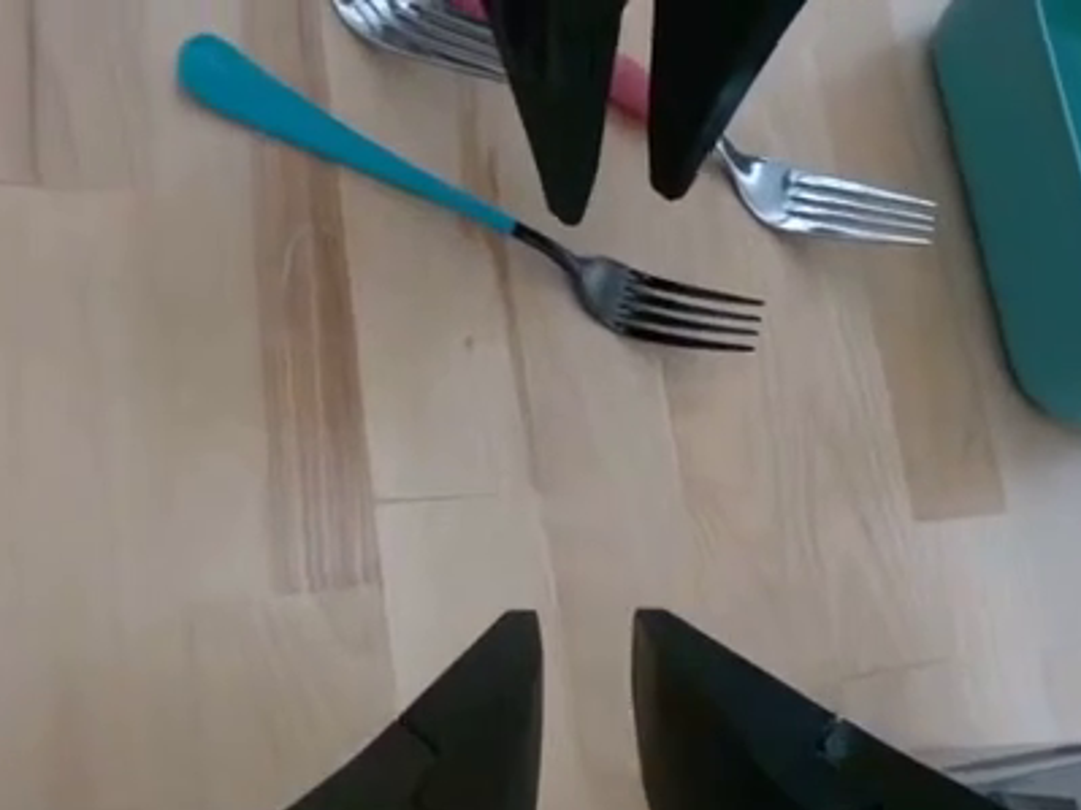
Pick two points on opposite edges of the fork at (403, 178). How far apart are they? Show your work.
True size: about 17.9 cm
Edges: (181, 69), (752, 349)
Size in the image = sqrt((752 - 181)^2 + (349 - 69)^2) = 636 px
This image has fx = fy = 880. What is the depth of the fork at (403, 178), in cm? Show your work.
Distance = focal length * true size / size in the image = 880 * 17.9 / 636 = 24.8 cm
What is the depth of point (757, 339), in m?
0.278
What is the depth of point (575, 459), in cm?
24.1
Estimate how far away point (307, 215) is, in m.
0.225
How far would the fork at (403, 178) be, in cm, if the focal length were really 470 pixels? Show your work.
Distance = focal length * true size / size in the image = 470 * 17.9 / 636 = 13.2 cm
